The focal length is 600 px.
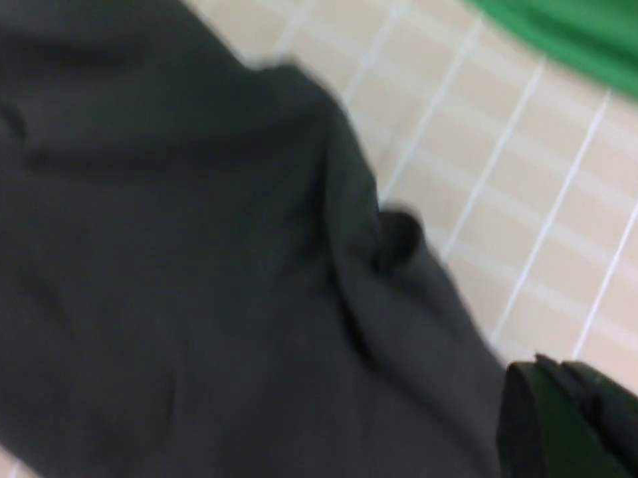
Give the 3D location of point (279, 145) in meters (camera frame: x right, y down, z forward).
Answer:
(-0.022, -0.052, 0.335)

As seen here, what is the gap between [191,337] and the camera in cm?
31.2

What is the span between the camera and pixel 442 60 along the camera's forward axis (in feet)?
1.181

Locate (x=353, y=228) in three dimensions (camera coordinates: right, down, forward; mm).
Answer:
(19, -6, 334)

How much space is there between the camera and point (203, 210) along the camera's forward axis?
0.322 meters

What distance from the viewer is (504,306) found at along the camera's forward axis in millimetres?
343

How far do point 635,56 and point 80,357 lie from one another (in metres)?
0.359

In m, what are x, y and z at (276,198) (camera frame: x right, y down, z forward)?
(-0.023, -0.022, 0.330)

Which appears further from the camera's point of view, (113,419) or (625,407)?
(113,419)

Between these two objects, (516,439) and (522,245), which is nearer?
(516,439)

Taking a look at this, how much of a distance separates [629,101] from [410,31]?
145 millimetres

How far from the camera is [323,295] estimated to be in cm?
32.6

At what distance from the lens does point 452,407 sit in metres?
0.328

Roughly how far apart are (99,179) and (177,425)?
13.3cm

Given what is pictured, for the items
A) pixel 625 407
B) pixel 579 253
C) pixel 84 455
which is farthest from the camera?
pixel 579 253

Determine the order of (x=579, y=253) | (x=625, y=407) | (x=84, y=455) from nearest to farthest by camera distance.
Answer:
(x=625, y=407) < (x=84, y=455) < (x=579, y=253)

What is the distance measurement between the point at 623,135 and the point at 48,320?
13.62 inches

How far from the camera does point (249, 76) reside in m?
0.338

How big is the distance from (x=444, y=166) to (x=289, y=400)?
0.159m

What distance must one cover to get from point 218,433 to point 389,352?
0.099 meters

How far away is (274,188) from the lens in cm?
33.0

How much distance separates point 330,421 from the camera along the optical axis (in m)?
0.318

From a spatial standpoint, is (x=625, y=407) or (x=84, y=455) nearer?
(x=625, y=407)
